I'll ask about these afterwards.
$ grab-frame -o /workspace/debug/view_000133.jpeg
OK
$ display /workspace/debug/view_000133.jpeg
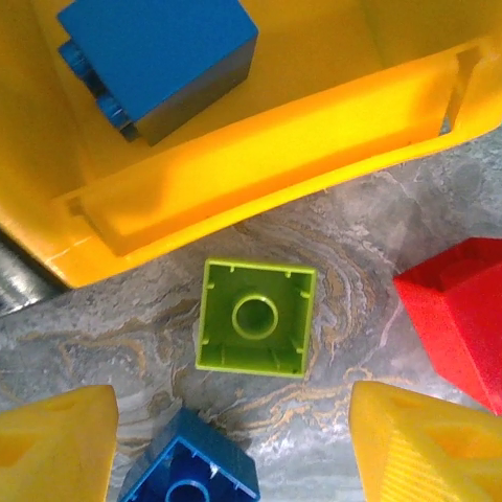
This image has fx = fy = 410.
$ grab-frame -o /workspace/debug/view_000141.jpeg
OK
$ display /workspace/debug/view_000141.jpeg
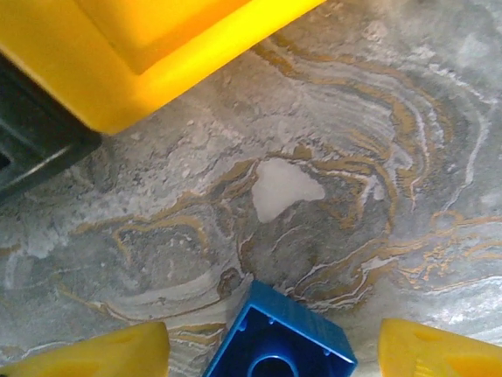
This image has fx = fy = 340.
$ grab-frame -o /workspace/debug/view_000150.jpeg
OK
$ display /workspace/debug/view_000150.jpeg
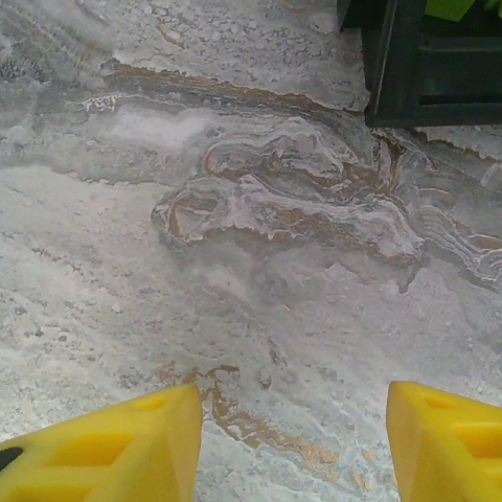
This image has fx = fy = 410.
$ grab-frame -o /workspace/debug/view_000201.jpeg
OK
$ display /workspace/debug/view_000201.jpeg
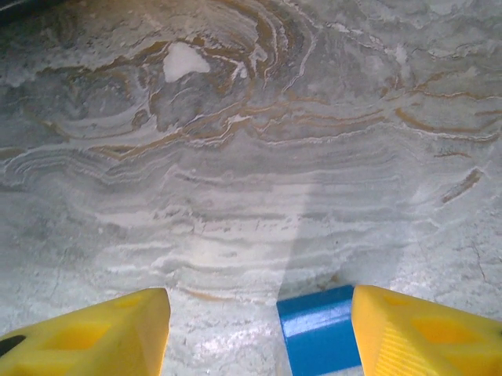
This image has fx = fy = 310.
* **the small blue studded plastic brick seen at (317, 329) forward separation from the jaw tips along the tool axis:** 0.027 m
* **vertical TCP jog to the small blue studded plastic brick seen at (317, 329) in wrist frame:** down: 0.043 m
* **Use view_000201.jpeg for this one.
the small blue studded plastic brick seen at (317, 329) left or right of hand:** right
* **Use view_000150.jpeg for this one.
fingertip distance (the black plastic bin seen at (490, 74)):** 0.120 m
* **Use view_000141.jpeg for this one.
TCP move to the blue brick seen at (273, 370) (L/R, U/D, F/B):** right: 0.001 m; down: 0.008 m; back: 0.003 m
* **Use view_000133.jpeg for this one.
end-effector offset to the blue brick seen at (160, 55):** left: 0.017 m; up: 0.072 m; forward: 0.040 m
